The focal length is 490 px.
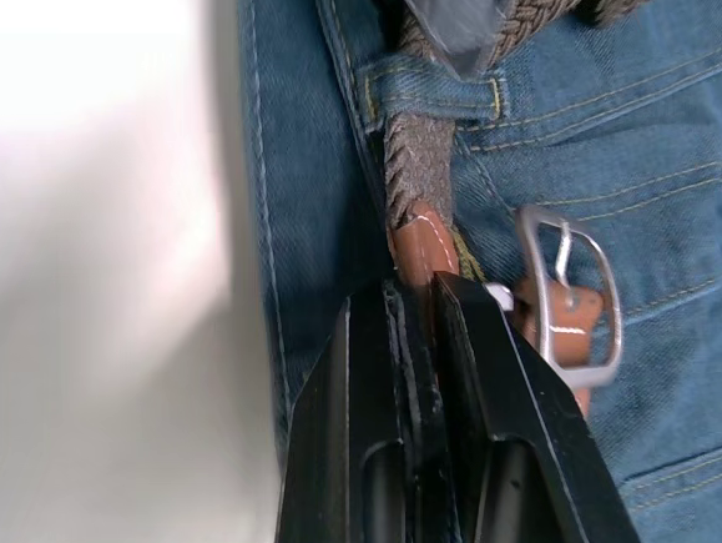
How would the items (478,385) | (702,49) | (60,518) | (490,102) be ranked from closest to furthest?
(478,385), (60,518), (490,102), (702,49)

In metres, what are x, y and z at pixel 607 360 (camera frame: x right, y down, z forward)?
(0.058, 0.021, 0.113)

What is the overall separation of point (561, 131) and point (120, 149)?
0.110 m

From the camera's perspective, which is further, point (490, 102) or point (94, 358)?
point (490, 102)

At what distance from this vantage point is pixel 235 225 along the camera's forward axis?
98 mm

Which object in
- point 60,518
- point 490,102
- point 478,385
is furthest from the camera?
point 490,102

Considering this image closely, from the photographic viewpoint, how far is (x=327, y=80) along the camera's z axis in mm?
106

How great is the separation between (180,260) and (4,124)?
0.123 feet

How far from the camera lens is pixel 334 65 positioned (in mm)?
106

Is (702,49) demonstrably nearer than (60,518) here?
No

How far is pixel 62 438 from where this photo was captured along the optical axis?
0.086 meters

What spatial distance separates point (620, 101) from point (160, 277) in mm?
138

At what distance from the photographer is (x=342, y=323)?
2.92 inches

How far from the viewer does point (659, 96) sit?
15.4 cm

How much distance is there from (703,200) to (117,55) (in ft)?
0.555

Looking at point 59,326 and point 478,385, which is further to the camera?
point 59,326

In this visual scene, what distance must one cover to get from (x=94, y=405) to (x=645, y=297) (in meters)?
0.136

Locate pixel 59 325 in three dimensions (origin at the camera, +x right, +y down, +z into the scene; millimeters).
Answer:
(-53, 9, 87)

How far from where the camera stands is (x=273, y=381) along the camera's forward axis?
0.323 feet

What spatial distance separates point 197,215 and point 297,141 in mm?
26

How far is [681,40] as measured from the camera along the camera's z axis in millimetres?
163

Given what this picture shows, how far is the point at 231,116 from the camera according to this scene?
0.326ft

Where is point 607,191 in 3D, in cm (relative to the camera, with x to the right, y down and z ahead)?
(7.1, -2.3, 13.7)
